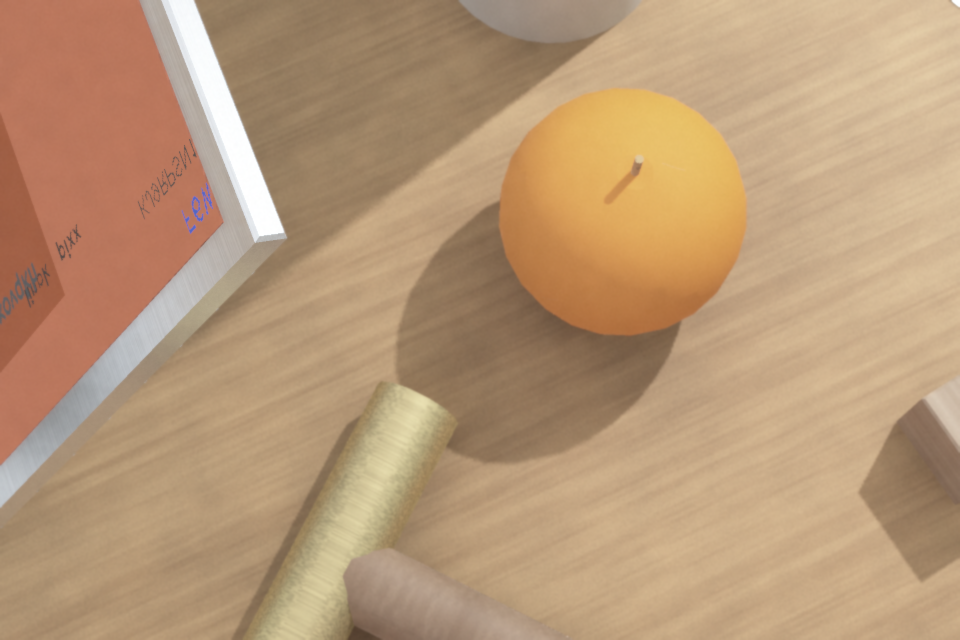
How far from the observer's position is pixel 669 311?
53.0 centimetres

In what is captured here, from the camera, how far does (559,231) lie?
1.702 feet

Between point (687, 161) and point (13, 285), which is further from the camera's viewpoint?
point (687, 161)

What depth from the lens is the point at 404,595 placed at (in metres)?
0.523

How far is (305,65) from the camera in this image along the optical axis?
23.43 inches

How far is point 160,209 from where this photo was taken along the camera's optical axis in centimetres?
40.5

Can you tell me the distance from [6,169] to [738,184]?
20.8 cm

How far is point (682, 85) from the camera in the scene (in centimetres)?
59.7

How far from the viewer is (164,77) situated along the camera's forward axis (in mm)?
395

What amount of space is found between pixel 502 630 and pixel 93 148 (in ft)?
0.615

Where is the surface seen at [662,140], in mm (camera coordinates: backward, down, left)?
(-520, -51, -52)

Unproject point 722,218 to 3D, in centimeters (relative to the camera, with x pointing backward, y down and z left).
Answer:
(-52.4, -2.9, -6.9)

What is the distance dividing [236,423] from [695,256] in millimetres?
150

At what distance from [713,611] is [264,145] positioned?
0.203 m

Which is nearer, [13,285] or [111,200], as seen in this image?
[111,200]

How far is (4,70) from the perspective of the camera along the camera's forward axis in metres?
0.454

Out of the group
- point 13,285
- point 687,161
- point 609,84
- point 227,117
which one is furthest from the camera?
point 609,84

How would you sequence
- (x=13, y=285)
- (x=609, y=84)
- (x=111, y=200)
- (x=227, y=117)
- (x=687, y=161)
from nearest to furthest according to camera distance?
(x=227, y=117)
(x=111, y=200)
(x=13, y=285)
(x=687, y=161)
(x=609, y=84)

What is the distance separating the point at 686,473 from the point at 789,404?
0.040 m

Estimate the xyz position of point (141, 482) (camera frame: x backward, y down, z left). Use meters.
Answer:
(-0.555, 0.049, 0.103)

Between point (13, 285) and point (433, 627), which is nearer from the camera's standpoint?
point (13, 285)

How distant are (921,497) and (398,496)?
0.162 m

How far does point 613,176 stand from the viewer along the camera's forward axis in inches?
20.29
